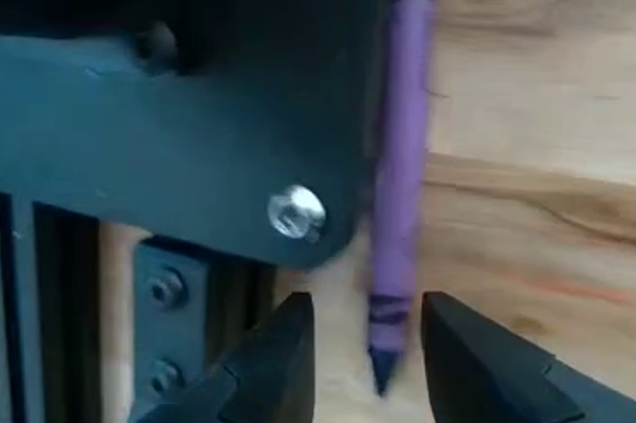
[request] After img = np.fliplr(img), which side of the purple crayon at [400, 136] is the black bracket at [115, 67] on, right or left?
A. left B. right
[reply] B
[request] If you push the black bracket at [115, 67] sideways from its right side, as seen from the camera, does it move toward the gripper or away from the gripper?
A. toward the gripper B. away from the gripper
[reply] B
